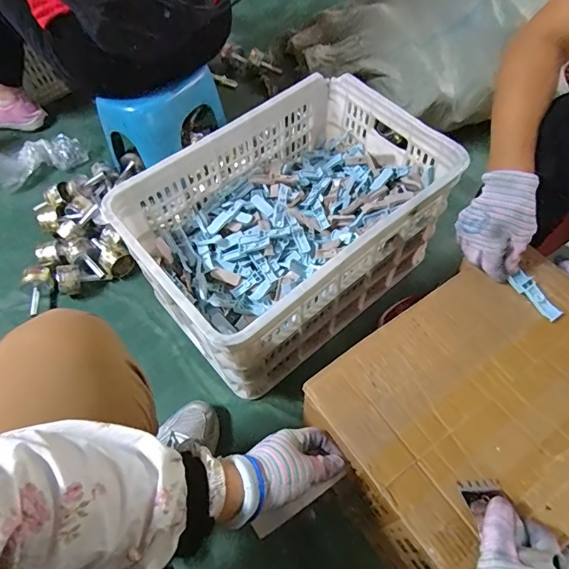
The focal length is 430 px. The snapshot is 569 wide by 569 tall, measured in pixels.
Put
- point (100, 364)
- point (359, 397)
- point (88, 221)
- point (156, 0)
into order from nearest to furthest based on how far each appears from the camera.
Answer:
point (100, 364)
point (359, 397)
point (156, 0)
point (88, 221)

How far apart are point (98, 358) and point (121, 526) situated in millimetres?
160

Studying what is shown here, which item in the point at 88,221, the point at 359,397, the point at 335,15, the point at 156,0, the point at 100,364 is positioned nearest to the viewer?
the point at 100,364

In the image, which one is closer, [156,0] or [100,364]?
[100,364]

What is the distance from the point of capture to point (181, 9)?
33.36 inches

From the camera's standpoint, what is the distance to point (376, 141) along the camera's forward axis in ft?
3.03

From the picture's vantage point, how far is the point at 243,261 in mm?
835

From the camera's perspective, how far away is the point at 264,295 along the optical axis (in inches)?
31.11

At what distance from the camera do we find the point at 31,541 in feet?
1.00

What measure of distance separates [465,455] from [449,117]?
911mm

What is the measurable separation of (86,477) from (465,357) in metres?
0.44

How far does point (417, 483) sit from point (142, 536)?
0.28m

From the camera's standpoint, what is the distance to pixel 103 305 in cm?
100.4

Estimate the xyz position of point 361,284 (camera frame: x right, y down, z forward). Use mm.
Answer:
(151, 1, 835)

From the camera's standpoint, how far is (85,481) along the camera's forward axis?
0.33 meters

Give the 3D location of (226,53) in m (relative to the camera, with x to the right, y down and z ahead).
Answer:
(-0.188, -0.746, 1.386)

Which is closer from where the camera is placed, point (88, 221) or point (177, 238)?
point (177, 238)

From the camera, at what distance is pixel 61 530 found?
1.016 feet

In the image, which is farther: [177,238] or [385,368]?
[177,238]

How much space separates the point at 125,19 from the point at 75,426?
0.78 m

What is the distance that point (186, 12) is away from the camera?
2.821 feet

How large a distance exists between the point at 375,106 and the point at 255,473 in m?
0.72

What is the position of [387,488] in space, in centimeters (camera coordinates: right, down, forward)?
(11.0, 21.9, 46.1)
